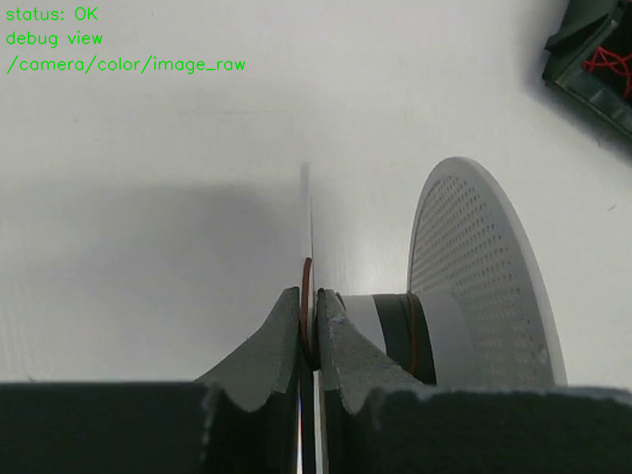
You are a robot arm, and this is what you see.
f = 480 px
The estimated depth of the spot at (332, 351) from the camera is 93 mm.
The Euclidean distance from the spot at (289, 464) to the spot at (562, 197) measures 449 mm.
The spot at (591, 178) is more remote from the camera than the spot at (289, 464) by 386 mm.
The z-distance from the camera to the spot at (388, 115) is 395 mm.
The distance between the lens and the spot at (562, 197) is 450 mm.
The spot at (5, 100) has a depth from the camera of 304 mm.
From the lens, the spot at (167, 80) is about 339 mm away.
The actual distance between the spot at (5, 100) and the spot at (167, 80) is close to 103 mm.
